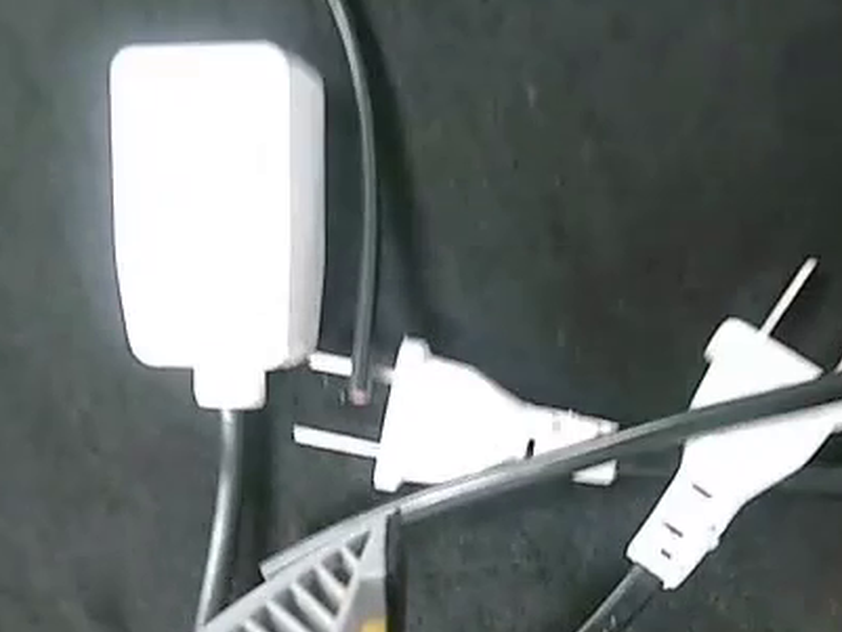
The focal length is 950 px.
1. The white outlet socket located at <219, 204>: how long? Roughly is fine.
6 centimeters
2. how wide would u say the white outlet socket located at <219, 204> is
Roughly is fine.
3 centimeters
